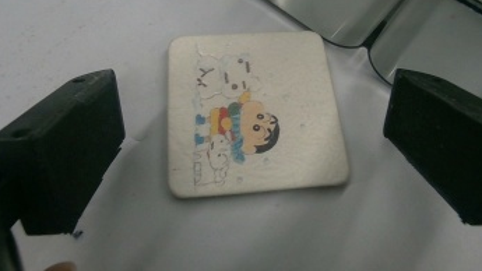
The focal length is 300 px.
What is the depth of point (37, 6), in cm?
12.2
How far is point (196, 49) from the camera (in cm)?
11.3
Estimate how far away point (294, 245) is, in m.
0.093
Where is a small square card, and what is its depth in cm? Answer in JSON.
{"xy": [256, 140], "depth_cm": 10.1}
